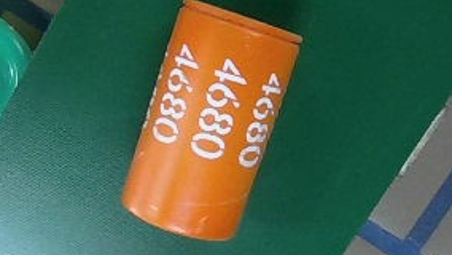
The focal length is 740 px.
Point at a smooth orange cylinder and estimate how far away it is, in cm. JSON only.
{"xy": [229, 62], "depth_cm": 25.6}
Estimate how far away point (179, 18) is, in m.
0.270
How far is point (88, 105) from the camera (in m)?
0.299
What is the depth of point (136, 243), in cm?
30.7
